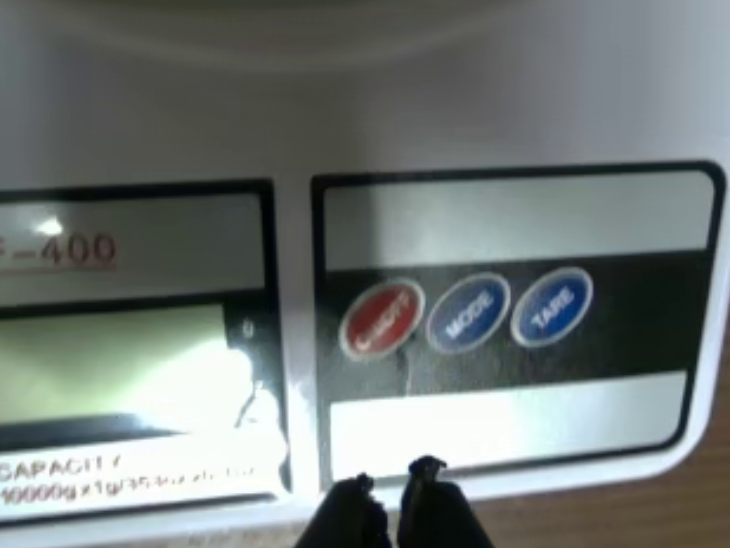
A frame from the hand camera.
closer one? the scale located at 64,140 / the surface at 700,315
the scale located at 64,140
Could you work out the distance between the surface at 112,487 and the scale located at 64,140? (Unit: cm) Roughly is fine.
about 6 cm
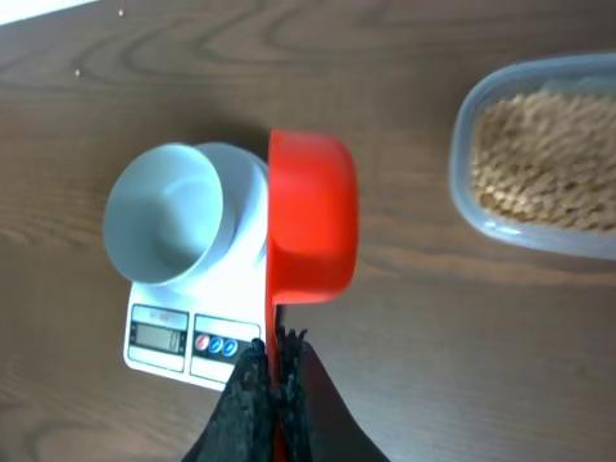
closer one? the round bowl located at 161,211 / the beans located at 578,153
the beans
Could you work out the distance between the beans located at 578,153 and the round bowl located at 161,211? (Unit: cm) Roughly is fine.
about 33 cm
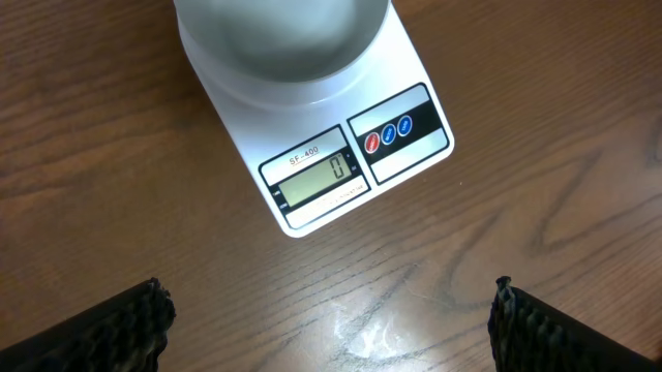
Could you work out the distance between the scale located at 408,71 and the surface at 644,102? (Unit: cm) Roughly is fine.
about 24 cm
